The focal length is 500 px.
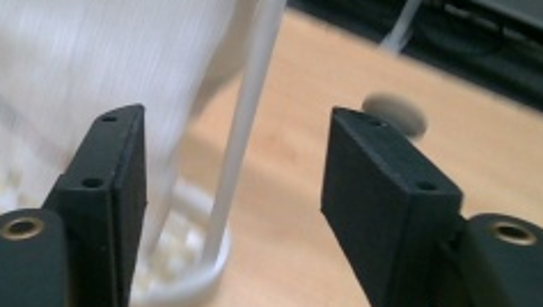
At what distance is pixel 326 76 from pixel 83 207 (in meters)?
0.356

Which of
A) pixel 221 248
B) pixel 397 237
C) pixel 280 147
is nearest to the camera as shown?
pixel 397 237

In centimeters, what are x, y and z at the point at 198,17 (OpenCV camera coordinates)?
(-2.2, -4.1, 14.7)

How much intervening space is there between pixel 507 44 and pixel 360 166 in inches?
79.66

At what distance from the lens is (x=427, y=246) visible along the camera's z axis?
80 millimetres

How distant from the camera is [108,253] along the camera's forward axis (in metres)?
0.075

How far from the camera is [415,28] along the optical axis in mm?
1843

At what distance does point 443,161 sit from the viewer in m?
0.373

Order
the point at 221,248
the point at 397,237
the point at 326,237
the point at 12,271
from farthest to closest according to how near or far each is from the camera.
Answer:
the point at 326,237 > the point at 221,248 > the point at 397,237 > the point at 12,271

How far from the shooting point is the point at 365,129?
0.099 metres

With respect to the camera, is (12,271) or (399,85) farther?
(399,85)

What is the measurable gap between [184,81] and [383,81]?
0.964ft

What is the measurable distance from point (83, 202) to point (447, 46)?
187.1cm

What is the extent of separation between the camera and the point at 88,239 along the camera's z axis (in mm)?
74

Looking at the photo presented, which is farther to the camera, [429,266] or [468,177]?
[468,177]

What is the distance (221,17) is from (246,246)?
0.164m

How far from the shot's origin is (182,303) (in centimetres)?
23.3

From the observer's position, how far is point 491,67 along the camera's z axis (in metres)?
1.766

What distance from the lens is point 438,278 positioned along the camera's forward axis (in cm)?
7.9

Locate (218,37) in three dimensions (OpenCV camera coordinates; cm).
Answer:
(-1.6, -3.5, 15.0)

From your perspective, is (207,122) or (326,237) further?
(207,122)

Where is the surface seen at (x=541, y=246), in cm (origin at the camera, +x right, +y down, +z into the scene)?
(3.5, 1.2, 7.1)
